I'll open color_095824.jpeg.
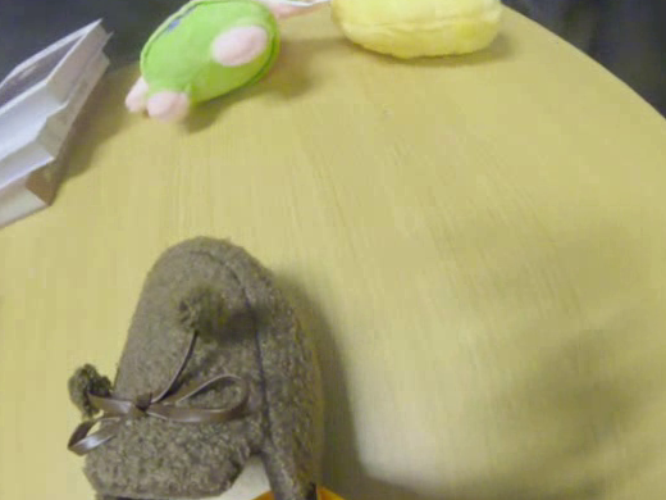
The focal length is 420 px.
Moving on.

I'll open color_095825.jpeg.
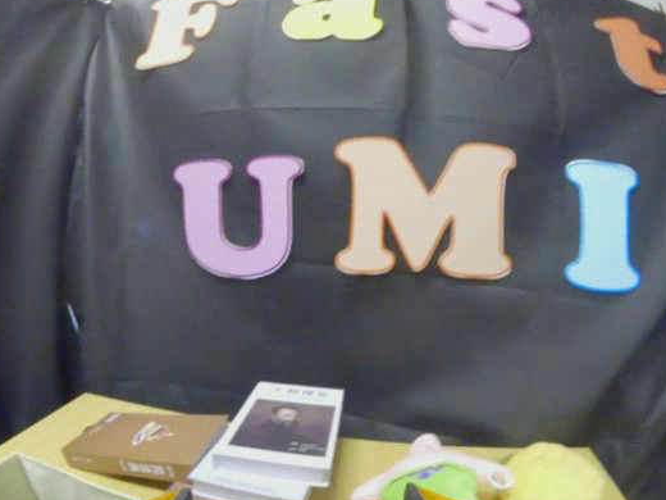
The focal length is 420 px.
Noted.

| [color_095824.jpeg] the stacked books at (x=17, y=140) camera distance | 33.3 centimeters |
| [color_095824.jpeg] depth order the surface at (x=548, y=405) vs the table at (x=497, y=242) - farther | the table at (x=497, y=242) |
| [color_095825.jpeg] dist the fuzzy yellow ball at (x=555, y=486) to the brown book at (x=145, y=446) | 63.7 centimeters |
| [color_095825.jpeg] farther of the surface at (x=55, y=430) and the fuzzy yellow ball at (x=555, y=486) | the surface at (x=55, y=430) |
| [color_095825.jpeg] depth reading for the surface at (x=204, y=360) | 95.6 centimeters |
